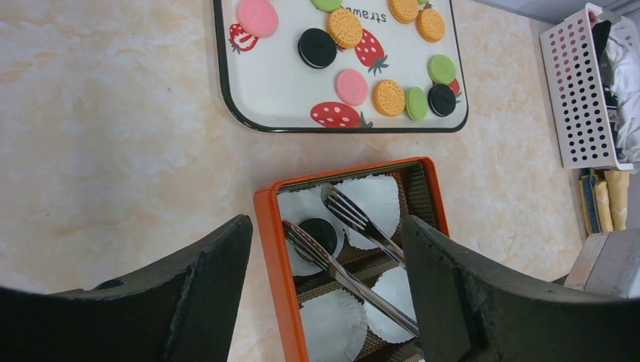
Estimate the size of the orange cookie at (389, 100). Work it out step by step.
Physical size ≈ 4.7 cm
Edges: (389, 80), (389, 115)
Size in pixels = 115 − 80 = 35 px
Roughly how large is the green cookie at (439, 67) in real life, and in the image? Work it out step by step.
Physical size ≈ 4.5 cm
Edges: (432, 57), (450, 82)
Size in pixels = √((450 − 432)² + (82 − 57)²) = 31 px
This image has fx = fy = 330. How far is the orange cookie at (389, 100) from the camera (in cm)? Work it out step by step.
Depth = focal length × physical size / size in pixels = 330 × 4.7 / 35 = 44.3 cm
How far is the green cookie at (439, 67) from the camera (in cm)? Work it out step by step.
Depth = focal length × physical size / size in pixels = 330 × 4.5 / 31 = 47.9 cm
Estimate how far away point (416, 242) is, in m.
0.126
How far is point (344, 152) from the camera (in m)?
0.390
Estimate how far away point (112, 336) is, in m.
0.055
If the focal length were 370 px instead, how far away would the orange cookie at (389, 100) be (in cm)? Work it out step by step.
Depth = focal length × physical size / size in pixels = 370 × 4.7 / 35 = 49.7 cm
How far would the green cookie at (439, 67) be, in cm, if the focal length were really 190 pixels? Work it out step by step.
Depth = focal length × physical size / size in pixels = 190 × 4.5 / 31 = 27.6 cm
